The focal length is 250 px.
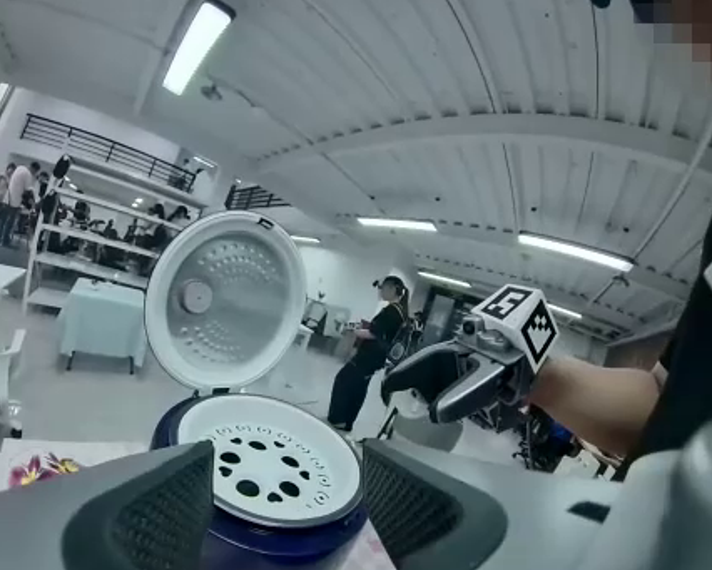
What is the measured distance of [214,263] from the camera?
30.0 centimetres

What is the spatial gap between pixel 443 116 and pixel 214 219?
96.50 inches

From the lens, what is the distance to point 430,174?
299.6 cm

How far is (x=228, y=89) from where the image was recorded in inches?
73.05

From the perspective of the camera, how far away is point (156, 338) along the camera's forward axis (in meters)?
0.232

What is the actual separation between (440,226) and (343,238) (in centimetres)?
188.7

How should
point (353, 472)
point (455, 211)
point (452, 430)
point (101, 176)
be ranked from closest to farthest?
point (353, 472), point (452, 430), point (101, 176), point (455, 211)

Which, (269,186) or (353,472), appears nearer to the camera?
(353,472)

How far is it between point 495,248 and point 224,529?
182.54 inches

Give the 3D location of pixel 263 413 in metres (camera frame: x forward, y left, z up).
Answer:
(0.340, 0.137, -0.200)

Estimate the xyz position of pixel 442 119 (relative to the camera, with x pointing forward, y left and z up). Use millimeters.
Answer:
(2065, -785, 1408)

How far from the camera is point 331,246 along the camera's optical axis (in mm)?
5153

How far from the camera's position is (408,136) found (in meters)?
2.234

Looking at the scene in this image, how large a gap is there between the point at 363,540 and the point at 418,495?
532mm

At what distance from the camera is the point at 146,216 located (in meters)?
2.316

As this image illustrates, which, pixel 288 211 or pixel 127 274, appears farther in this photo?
pixel 288 211

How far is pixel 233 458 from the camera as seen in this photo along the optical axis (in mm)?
239

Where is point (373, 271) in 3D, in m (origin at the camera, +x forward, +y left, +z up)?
(5.071, -0.346, 0.262)

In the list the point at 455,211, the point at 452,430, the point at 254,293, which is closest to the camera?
the point at 254,293

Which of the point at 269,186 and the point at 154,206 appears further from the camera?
the point at 269,186

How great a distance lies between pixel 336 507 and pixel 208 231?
1.125 feet

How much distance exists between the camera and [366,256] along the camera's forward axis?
511.0cm

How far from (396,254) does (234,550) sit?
514.5 cm
